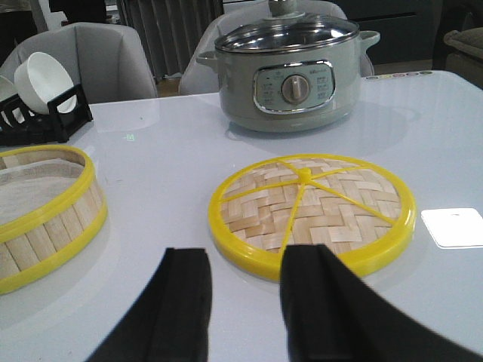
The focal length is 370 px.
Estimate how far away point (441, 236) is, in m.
0.363
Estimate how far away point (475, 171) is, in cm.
45.5
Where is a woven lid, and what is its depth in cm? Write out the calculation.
Pixel: (341, 203)
Edges: (210, 221), (414, 210)
Size in pixels = √((414 - 210)² + (221 - 210)²) = 204 px
Real size ≈ 20.6 cm
Distance from the camera = focal length · real size / size in pixels = 370 · 20.6 / 204 = 37.4 cm
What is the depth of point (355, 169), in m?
0.438
